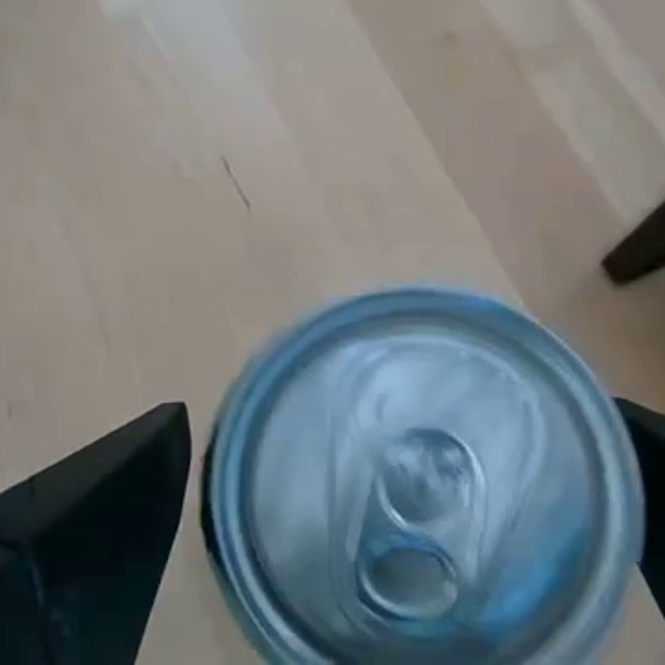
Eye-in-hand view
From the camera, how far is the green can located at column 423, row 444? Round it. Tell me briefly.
0.08 metres, roughly.

